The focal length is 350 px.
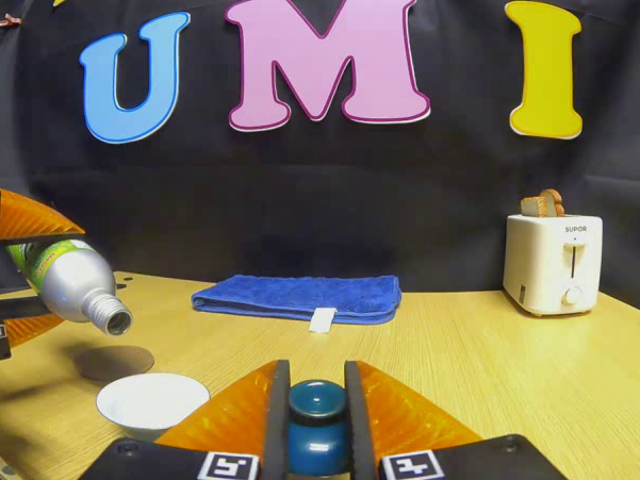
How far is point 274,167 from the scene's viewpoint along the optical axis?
668 millimetres

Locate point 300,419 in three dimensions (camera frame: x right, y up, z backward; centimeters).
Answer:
(-0.6, -7.1, -10.4)

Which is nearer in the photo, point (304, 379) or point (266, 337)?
point (304, 379)

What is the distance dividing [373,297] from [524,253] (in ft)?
0.89

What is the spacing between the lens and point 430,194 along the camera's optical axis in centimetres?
61.0

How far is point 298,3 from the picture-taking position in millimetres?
534

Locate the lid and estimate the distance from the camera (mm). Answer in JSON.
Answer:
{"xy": [316, 427], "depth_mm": 103}

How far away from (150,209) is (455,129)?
71.0cm

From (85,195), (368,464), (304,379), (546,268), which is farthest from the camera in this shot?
(85,195)

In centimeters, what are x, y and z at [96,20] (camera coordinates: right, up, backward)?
(-65.7, 71.0, -63.0)

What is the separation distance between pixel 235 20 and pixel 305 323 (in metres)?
0.70

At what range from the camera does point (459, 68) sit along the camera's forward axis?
505mm

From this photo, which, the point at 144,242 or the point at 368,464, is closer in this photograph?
the point at 368,464

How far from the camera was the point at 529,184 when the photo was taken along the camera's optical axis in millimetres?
546

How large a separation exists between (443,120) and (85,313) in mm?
608

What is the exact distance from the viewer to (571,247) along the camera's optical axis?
1.244 ft

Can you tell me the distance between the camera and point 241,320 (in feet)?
1.82

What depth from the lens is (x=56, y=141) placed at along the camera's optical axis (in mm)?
767
